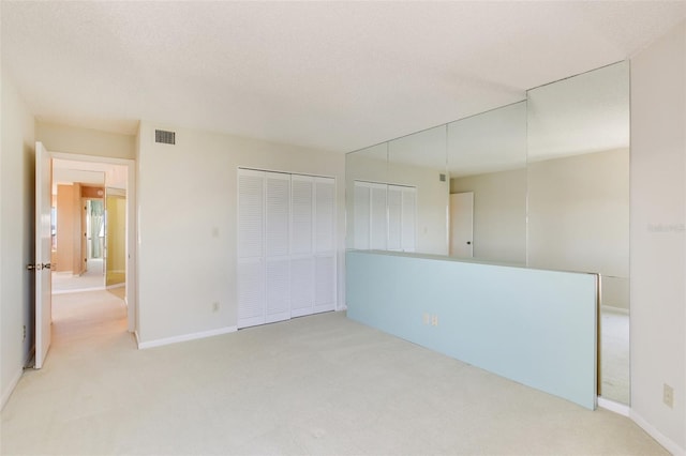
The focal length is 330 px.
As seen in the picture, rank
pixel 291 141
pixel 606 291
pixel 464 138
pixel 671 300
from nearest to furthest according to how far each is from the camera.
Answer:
pixel 671 300
pixel 606 291
pixel 464 138
pixel 291 141

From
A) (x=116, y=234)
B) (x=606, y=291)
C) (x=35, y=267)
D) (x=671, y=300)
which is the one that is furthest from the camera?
(x=116, y=234)

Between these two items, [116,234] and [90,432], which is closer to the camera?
[90,432]

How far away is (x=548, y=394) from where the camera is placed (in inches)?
106

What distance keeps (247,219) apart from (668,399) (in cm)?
431

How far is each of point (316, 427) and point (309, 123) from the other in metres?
3.06

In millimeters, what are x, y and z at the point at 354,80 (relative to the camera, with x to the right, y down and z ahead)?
(93, -1218, 2729)

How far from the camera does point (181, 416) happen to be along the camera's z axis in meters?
2.37

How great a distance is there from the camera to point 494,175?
11.8 ft

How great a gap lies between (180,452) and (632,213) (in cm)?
341

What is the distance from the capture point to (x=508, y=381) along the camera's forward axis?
9.60 ft

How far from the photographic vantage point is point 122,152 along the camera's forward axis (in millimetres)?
4199

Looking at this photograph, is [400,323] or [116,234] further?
[116,234]

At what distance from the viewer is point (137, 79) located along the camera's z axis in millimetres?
2693

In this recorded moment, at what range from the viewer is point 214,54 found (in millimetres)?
2285

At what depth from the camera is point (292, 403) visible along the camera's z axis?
2.55 metres

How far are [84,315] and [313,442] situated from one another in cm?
499

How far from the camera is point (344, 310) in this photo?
17.6 ft

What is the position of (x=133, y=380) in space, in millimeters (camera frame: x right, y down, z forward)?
(-1872, 1365, 2949)

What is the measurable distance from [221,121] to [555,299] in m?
3.79

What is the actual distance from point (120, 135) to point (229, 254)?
2.04 m

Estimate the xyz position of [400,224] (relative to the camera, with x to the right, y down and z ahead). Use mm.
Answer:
(831, -54, 4785)

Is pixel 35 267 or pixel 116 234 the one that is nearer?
pixel 35 267
